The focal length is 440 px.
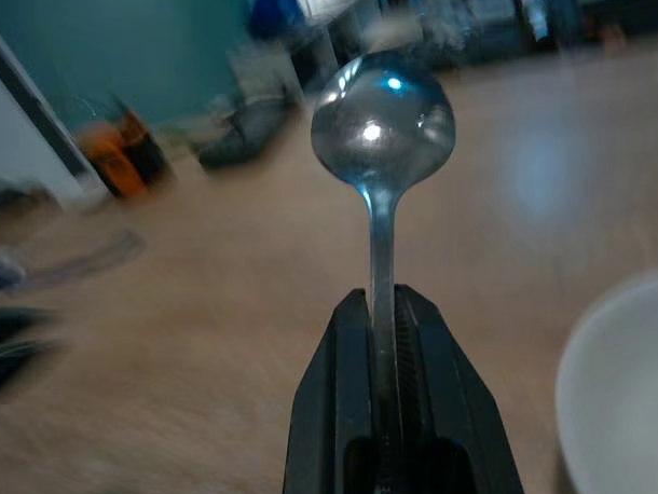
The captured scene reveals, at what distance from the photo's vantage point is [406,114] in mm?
126

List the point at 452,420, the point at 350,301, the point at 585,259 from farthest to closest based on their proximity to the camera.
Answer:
the point at 585,259 → the point at 350,301 → the point at 452,420

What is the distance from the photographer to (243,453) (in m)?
0.20

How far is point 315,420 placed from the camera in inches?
2.73

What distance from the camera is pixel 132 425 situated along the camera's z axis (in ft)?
0.80

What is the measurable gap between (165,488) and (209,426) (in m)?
0.03

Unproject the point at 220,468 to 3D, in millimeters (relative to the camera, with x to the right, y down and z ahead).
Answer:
(-50, 102, 202)

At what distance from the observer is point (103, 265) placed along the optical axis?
0.43m

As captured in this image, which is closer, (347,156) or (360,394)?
(360,394)

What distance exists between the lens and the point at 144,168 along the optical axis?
22.80 inches

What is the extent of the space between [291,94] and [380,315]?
618 mm

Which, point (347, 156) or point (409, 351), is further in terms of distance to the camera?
point (347, 156)

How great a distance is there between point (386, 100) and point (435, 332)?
0.07 meters

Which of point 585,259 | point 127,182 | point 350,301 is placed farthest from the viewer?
point 127,182

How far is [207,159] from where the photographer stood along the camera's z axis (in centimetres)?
54.3

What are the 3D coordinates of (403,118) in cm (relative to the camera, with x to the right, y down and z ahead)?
(2.1, -3.7, 12.5)

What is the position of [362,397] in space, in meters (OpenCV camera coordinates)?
(0.005, 0.024, 0.071)

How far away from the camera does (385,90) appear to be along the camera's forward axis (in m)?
0.13

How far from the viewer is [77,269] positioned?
0.45m

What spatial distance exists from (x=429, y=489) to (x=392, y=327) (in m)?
0.03

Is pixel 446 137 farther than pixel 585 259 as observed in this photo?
No
